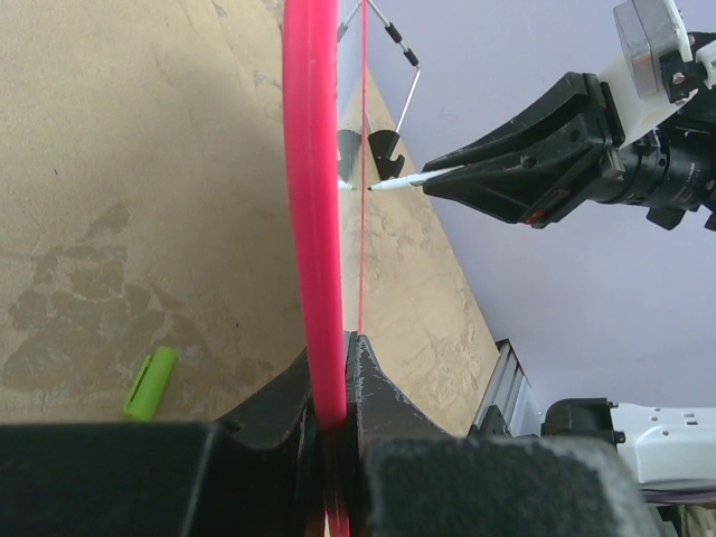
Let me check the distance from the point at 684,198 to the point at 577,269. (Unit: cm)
38.7 cm
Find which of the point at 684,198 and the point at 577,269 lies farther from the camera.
the point at 577,269
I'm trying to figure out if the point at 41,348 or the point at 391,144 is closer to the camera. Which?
the point at 41,348
